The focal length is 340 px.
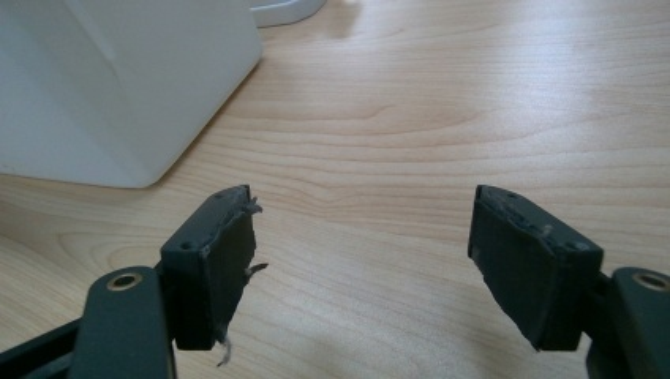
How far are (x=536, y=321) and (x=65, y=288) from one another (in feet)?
0.625

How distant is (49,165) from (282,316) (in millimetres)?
175

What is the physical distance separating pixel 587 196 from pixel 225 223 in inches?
5.14

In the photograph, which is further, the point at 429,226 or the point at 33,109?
the point at 33,109

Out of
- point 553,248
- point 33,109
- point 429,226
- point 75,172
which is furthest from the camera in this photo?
point 75,172

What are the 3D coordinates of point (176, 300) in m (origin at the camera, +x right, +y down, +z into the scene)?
(-0.031, 0.022, 0.067)

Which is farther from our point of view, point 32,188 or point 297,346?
point 32,188

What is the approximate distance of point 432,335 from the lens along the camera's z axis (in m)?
0.108

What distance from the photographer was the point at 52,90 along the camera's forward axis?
144 mm

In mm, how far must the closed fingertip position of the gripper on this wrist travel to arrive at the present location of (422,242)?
35

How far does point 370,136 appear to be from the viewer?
18.2cm

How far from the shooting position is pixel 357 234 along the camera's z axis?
0.141m

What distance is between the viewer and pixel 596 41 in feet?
0.631

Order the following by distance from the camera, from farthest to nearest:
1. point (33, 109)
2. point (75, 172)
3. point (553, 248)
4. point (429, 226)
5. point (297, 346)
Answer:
point (75, 172) > point (33, 109) > point (429, 226) > point (297, 346) > point (553, 248)

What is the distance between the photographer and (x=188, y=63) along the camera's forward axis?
20.0 centimetres

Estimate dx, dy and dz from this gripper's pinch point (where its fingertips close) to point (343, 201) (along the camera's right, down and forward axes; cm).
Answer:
(-0.5, -0.1, 4.3)

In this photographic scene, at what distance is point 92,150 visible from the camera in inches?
6.69

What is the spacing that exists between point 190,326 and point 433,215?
0.327 feet

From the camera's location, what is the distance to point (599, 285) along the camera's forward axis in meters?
0.066

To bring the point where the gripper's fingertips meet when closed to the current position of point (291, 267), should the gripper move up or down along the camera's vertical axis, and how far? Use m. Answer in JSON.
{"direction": "down", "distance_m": 0.025}

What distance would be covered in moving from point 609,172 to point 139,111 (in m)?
0.214

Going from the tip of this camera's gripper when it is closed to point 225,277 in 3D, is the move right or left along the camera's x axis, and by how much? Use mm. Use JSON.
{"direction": "left", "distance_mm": 33}

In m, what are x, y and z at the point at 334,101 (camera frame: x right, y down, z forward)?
(0.000, -0.054, 0.212)

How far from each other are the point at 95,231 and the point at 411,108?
0.184m

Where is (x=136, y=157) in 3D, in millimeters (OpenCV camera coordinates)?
(-102, -17, 177)

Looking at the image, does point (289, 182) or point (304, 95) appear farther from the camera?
point (304, 95)

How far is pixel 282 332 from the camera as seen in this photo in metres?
0.120
